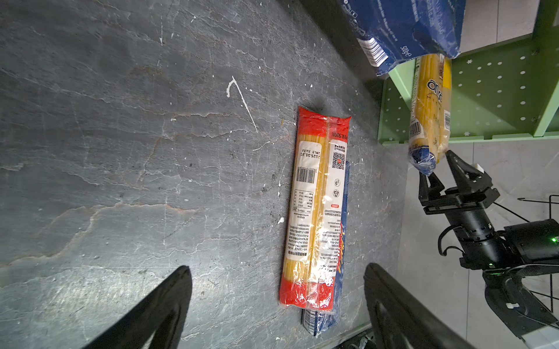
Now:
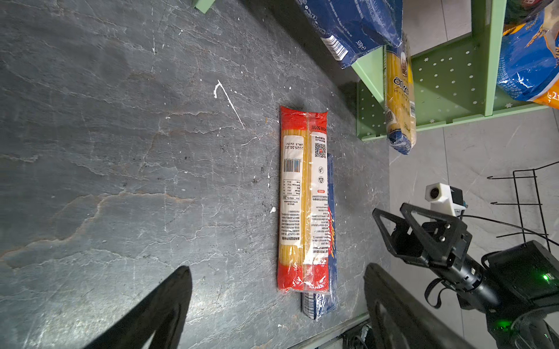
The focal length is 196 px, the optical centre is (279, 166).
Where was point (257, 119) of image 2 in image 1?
[272, 121]
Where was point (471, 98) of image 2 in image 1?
[519, 113]
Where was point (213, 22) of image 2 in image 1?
[231, 8]
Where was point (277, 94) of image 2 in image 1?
[296, 92]
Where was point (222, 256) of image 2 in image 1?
[223, 270]
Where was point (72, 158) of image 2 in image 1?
[62, 166]
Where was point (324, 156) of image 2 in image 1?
[342, 167]
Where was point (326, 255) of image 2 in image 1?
[333, 273]
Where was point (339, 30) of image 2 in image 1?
[382, 32]
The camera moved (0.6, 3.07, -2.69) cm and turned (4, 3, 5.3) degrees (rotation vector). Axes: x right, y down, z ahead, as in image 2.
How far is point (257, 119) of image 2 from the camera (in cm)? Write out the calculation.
Same point in image 1: (272, 121)
Lens distortion: small
Corrected for the turn = (272, 121) rotated by (-4, -3, -5.3) degrees = (258, 136)
Parallax in y = 136 - 119 = 17 px
Pixels from centre = 136 - 166 = -30 px
Depth = (focal length × move down - pixels from centre × move ahead) / parallax = (196 × 3.07 - (-30) × (-2.69)) / 17 = (601.72 - 80.7) / 17 = 521.02 / 17 = 30.6 cm
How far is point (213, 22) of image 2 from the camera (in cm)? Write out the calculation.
Same point in image 1: (231, 8)
Lens distortion: small, but non-square pixels can throw off triangulation
Estimated depth ≈ 26.8 cm
